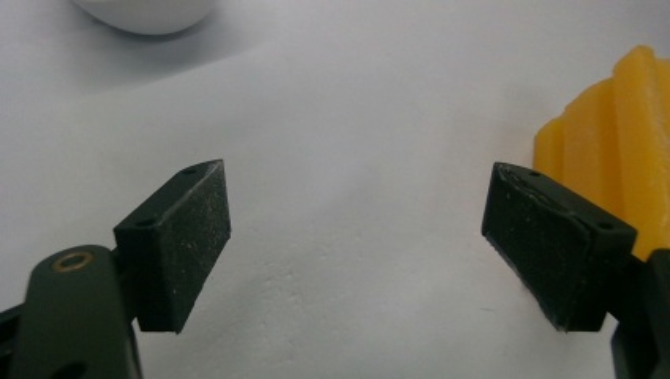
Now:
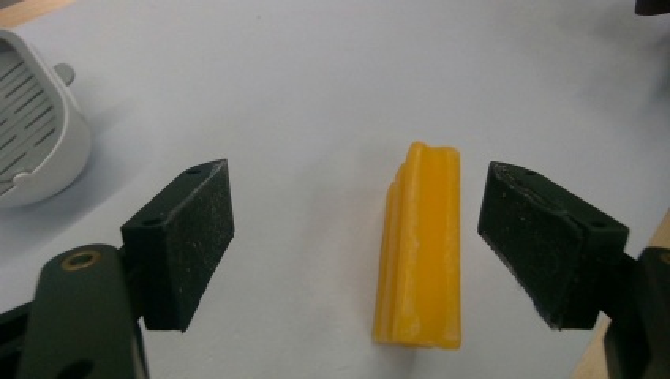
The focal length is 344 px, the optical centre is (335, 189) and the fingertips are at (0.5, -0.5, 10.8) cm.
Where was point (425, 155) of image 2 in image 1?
[655, 64]
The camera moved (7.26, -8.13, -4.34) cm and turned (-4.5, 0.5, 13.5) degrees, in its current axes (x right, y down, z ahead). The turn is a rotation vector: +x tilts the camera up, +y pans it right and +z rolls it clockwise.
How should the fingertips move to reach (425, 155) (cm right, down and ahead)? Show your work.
In image 1: (655, 64)
Lens distortion: small
Corrected for the turn = (655, 64) rotated by (4.5, -0.5, -13.5) degrees = (620, -41)
Disparity in y = -41 - 155 = -196 px
Pixels from centre = -41 - 189 = -230 px
Depth = (focal length · move down - pixels from centre · move ahead) / disparity = (344 · (-8.13) - (-230) · (-4.34)) / (-196) = (-2796.72 - 998.2) / (-196) = -3794.92 / (-196) = 19.4 cm
Right of the camera = (x - centre x) · depth / focal length = (425 - 335) · 19.4 / 344 = 5.1 cm
Down from the camera = (y - centre y) · depth / focal length = (155 - 189) · 19.4 / 344 = -1.9 cm
From the fingertips = (right, down, depth) - fingertips = (5.1, -1.9, 19.4) - (0.5, -0.5, 10.8) = (4.6, -1.4, 8.6) cm
Is that point where the fingertips would close? no
